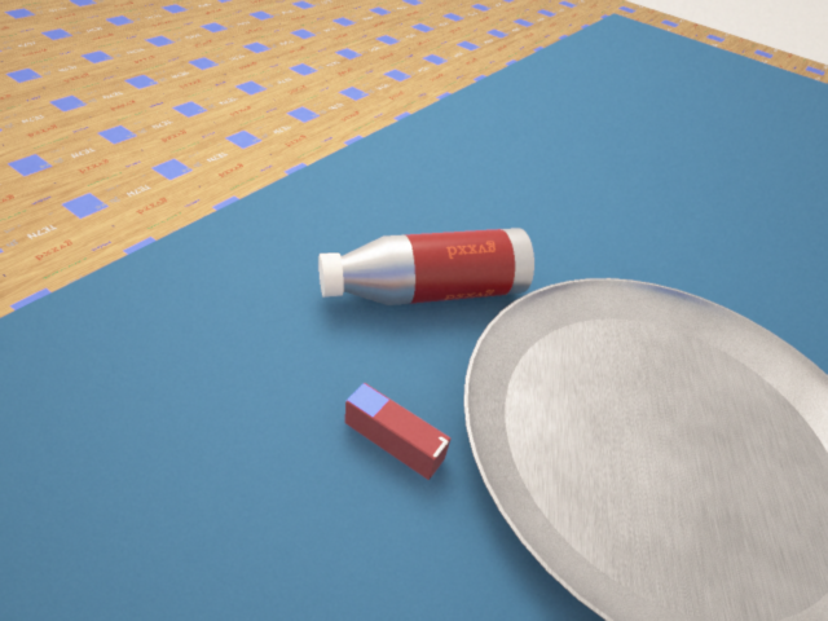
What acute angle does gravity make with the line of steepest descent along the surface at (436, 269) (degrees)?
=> Roughly 38 degrees
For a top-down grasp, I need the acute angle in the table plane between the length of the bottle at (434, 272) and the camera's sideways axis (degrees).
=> Roughly 14 degrees
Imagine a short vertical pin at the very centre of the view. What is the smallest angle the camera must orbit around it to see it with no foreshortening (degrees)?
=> Roughly 45 degrees
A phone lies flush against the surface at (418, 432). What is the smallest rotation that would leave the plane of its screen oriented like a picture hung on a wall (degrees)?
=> Roughly 90 degrees
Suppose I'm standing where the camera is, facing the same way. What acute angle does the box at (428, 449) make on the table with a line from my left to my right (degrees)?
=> Roughly 34 degrees
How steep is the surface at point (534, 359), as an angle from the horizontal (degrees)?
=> Roughly 0 degrees
